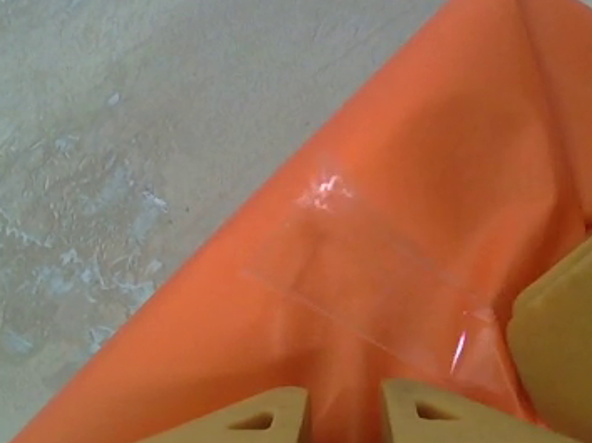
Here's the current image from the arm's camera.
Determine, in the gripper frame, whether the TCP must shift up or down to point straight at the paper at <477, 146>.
Up.
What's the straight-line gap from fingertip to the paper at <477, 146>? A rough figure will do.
About 5 cm.
